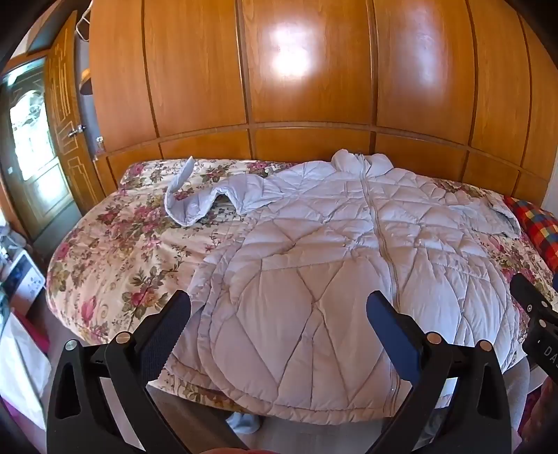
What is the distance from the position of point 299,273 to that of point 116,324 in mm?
294

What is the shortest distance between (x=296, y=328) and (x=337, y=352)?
4.7cm

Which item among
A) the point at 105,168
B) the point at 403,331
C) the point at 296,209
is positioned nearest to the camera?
the point at 403,331

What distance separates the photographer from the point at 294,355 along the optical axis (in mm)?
185

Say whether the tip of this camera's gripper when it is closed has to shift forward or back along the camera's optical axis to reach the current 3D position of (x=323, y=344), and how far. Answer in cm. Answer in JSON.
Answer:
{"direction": "forward", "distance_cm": 5.6}

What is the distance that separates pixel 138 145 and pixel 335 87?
2.568ft

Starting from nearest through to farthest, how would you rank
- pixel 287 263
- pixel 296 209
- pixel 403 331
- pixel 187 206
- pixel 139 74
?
1. pixel 403 331
2. pixel 287 263
3. pixel 296 209
4. pixel 187 206
5. pixel 139 74

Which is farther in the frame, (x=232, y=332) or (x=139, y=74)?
(x=139, y=74)

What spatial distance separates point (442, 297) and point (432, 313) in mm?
31

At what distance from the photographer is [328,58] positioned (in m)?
0.447

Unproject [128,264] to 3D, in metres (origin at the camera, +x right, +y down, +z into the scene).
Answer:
(-0.295, 0.062, 0.348)

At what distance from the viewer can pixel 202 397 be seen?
0.185 meters

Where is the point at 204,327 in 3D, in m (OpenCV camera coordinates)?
(-0.085, 0.109, 0.223)

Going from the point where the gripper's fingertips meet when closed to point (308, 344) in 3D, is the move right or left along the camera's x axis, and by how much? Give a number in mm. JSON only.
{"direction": "right", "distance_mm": 30}

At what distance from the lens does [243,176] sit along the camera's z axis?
0.457 m

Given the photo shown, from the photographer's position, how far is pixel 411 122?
1.657 feet

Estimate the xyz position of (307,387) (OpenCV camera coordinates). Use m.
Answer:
(0.029, 0.147, 0.167)

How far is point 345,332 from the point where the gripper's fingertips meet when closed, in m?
0.108

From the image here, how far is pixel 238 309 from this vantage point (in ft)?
0.735

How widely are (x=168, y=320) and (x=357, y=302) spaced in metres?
0.181

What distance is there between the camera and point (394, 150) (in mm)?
574

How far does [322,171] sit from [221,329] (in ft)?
1.413

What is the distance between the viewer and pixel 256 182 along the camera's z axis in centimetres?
45.1

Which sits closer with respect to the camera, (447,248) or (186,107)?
(447,248)

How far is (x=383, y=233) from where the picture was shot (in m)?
0.328

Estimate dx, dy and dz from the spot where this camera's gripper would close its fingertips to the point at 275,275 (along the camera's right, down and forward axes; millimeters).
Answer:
(-3, 13, 112)

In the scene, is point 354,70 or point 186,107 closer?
point 354,70
